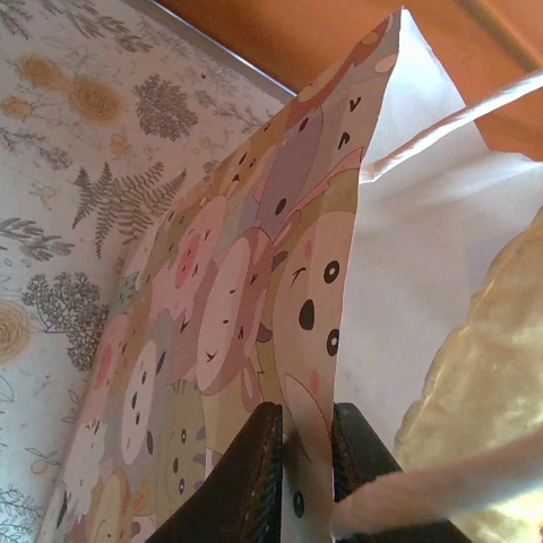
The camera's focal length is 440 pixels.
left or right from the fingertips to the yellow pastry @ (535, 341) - right
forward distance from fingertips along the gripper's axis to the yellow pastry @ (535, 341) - 0.8 in
